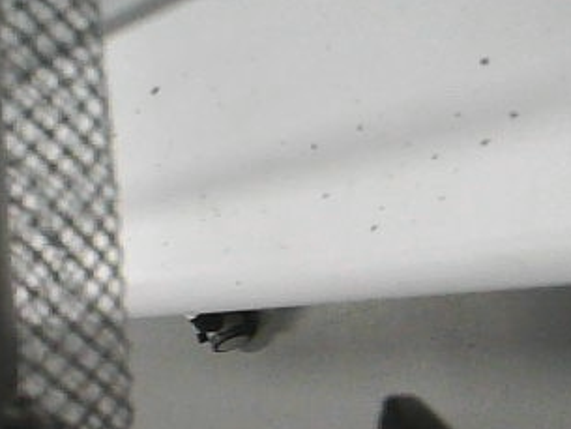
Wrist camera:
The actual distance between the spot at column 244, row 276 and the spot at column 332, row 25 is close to 67 millimeters.
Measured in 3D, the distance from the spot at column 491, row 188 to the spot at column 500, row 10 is 36 millimeters.
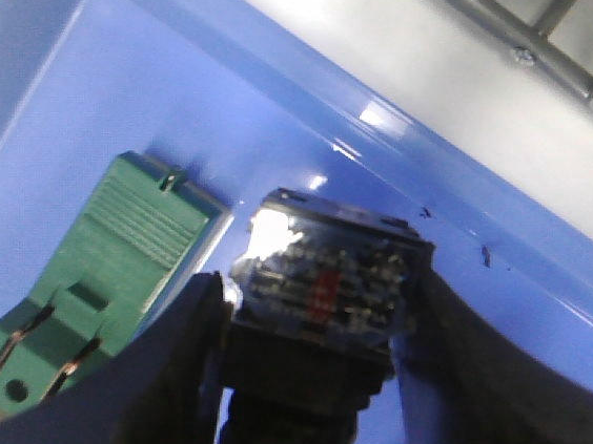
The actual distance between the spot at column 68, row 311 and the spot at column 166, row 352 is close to 136 millimeters.
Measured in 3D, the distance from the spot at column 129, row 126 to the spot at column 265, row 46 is 75 millimeters.
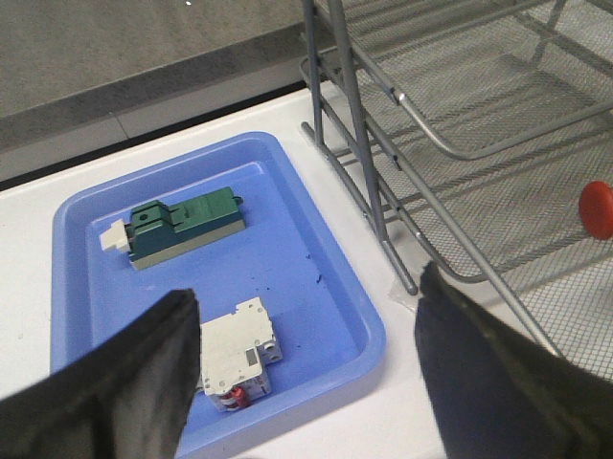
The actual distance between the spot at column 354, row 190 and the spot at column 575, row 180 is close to 213 millimeters.
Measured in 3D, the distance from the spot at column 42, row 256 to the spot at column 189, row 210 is 182 millimeters.
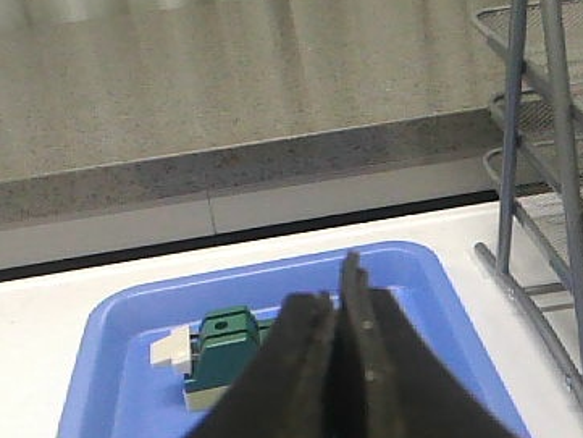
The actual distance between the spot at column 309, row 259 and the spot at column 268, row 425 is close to 543 millimeters.
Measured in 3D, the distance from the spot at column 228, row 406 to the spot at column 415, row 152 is 641 millimeters.
